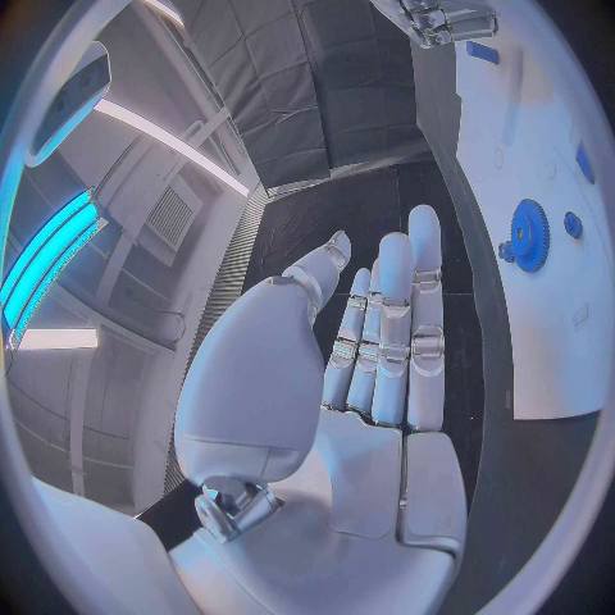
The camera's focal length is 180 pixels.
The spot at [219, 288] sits 1.26 metres from the camera.
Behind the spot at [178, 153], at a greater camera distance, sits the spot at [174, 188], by 0.42 metres.
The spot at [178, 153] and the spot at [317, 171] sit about 1.13 metres from each other.
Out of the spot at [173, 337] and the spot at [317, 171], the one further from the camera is the spot at [173, 337].
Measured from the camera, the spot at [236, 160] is 2.09 metres away.
